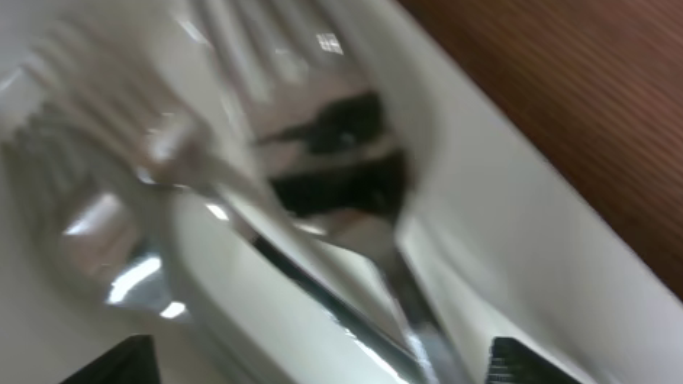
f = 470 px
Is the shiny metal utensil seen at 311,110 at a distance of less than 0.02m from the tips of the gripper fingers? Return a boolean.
False
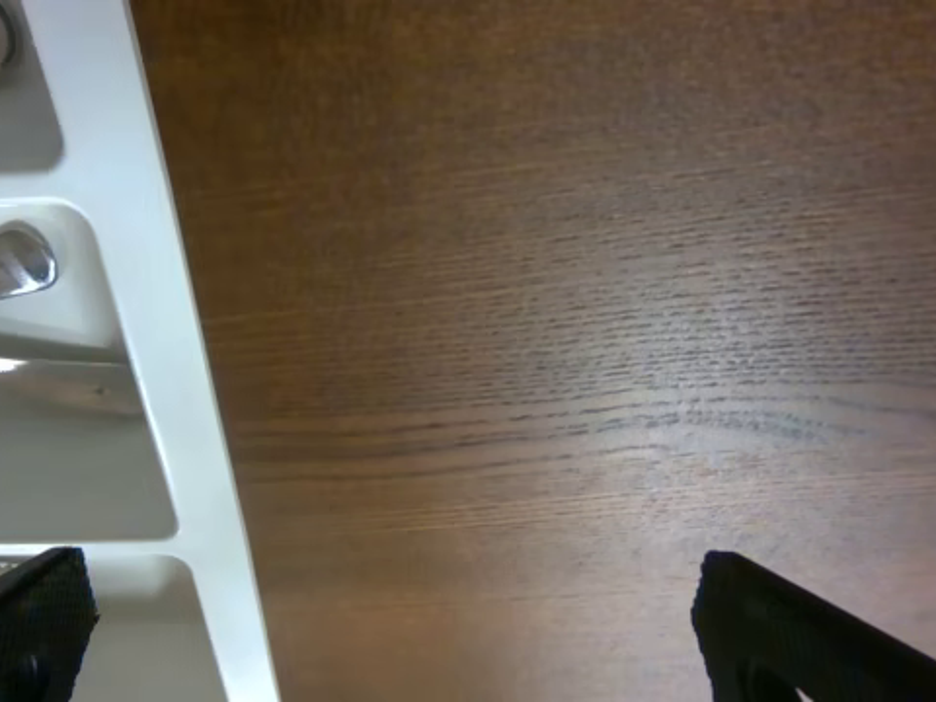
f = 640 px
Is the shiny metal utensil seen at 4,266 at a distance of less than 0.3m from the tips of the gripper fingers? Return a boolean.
True
